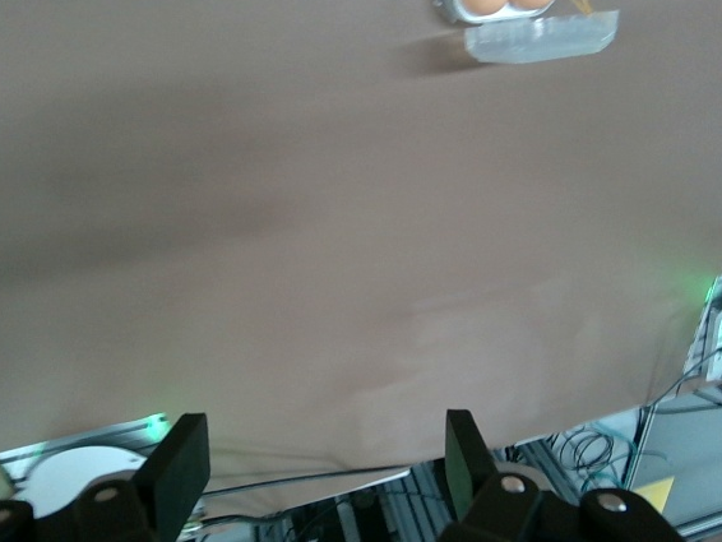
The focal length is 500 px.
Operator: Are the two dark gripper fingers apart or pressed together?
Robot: The two dark fingers are apart, with a wide gap between them.
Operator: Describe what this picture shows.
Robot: A wrist camera looks over a mostly bare beige-grey surface, with two dark gripper fingers at the bottom, a container of brown egg-like objects at the top, and cables and metal framing beyond the surface's lower edge.
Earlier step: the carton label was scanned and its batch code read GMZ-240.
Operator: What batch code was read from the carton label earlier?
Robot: The batch code read earlier was GMZ-240.
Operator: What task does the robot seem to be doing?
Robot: Possibly handling eggs in a carton
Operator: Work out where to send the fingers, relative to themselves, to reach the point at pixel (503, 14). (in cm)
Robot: right by 14.0 cm; up by 24.3 cm; forward by 30.5 cm
